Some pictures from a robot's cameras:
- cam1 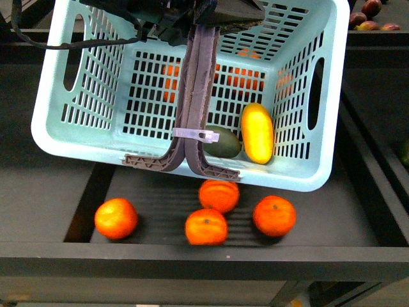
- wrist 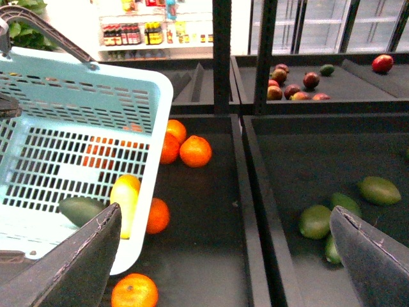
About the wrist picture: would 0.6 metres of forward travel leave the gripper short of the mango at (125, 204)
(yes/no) no
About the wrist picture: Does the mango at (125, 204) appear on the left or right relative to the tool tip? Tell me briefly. Easy: left.
